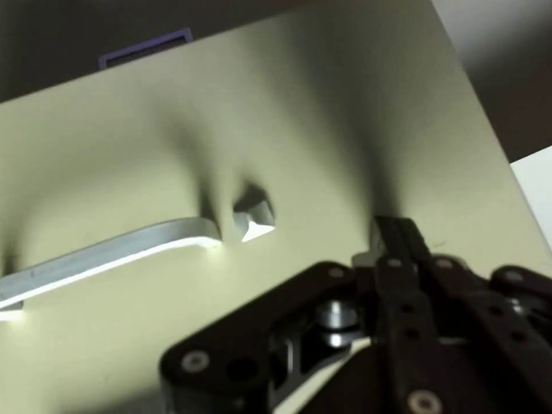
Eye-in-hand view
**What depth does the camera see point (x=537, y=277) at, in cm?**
~11 cm.

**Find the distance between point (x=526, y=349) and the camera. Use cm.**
~8 cm.

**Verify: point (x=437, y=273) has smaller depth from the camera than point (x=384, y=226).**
Yes.

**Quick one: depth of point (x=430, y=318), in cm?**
~9 cm.

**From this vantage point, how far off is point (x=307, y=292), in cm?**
~11 cm.

